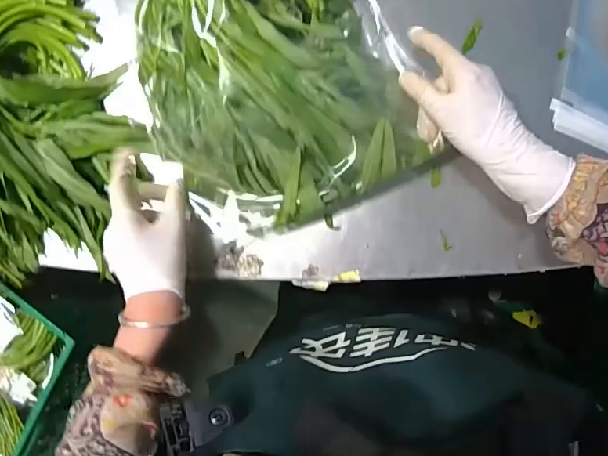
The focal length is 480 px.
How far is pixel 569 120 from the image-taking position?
0.43m

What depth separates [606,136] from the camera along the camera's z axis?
43.5cm

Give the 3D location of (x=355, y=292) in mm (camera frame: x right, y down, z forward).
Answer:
(84, 105, 778)

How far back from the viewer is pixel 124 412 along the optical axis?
348mm

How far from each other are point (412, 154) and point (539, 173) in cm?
11.3

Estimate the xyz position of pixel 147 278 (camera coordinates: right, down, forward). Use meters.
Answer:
(-0.126, 0.044, 0.380)

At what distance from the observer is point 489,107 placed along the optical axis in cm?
33.3

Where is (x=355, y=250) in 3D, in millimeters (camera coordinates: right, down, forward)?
(48, 22, 447)

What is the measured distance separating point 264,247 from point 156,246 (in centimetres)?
10.7

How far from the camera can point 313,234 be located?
1.463 ft

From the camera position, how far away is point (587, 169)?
0.31 meters

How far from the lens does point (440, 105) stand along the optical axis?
35.5 centimetres

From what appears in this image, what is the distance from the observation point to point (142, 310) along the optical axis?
382 mm

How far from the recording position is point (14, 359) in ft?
2.33
